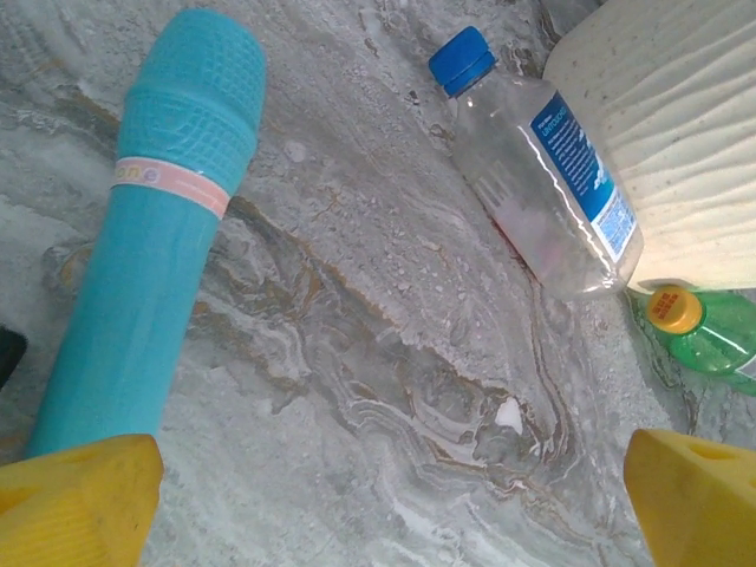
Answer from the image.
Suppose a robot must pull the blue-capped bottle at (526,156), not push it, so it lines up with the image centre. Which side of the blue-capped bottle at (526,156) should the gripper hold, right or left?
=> left
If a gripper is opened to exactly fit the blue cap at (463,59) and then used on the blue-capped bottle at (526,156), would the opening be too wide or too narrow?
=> too narrow
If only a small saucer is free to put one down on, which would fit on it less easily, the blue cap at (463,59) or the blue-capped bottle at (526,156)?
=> the blue-capped bottle
